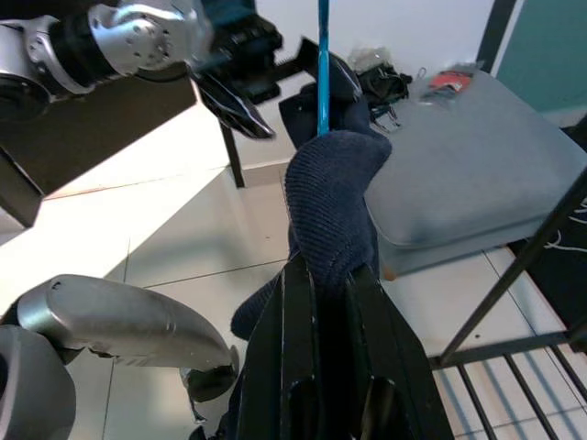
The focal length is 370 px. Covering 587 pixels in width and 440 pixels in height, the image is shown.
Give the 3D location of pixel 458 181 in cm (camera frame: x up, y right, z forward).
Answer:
(6.7, 36.1, 81.0)

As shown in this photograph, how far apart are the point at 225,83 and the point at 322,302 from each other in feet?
0.775

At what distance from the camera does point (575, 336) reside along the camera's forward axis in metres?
0.784

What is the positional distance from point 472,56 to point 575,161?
434 millimetres

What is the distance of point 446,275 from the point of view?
994 millimetres

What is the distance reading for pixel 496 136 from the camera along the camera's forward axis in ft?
2.881

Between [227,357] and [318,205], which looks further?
[227,357]

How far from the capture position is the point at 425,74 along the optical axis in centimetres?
107.5

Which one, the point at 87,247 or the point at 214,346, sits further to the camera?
the point at 87,247

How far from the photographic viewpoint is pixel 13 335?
1.092 feet

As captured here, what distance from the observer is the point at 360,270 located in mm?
85

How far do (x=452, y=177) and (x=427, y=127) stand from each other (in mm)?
163

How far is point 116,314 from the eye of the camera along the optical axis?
1.409 ft

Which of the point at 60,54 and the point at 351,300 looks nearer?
the point at 351,300

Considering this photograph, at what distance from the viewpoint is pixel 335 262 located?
0.278 ft

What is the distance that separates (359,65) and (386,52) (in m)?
0.082

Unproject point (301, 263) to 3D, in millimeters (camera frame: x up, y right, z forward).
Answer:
(-13, 2, 91)

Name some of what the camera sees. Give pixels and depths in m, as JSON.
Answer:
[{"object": "navy cloth", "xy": [331, 184], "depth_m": 0.098}]
